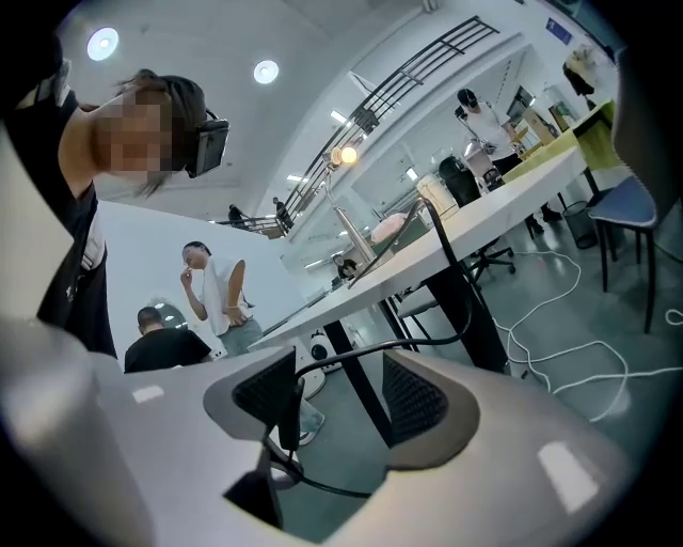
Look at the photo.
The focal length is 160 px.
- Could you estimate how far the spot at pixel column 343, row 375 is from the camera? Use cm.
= 133
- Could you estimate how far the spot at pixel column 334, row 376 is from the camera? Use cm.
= 138
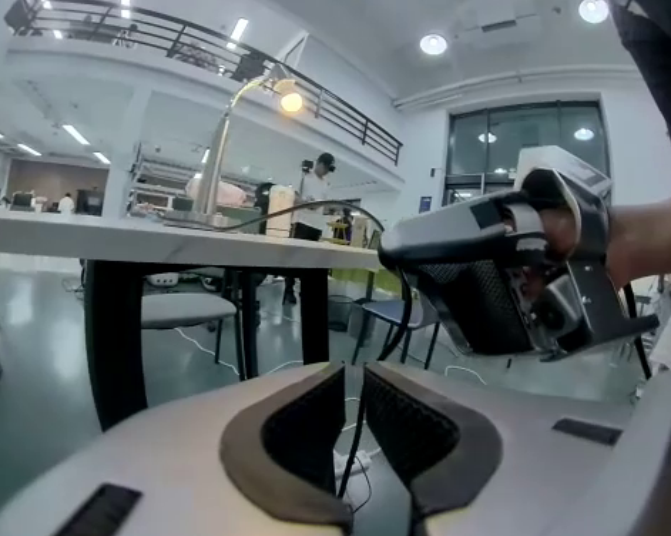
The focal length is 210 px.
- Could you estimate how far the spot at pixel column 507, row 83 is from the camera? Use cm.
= 259
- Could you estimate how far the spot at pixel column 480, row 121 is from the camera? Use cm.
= 349
